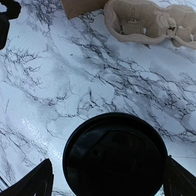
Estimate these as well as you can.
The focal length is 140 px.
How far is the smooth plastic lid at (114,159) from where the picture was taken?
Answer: 9.6 cm.
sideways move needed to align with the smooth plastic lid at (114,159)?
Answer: Right by 0.4 cm.
